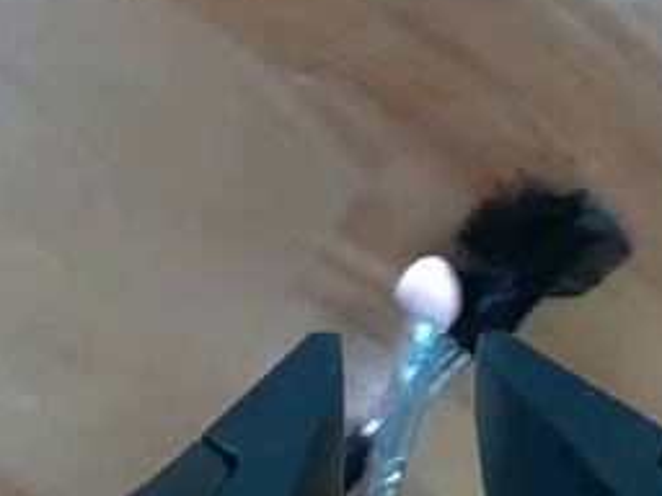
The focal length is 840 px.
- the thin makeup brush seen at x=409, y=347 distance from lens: 135 mm
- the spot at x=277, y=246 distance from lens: 131 mm
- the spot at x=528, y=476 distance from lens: 85 mm
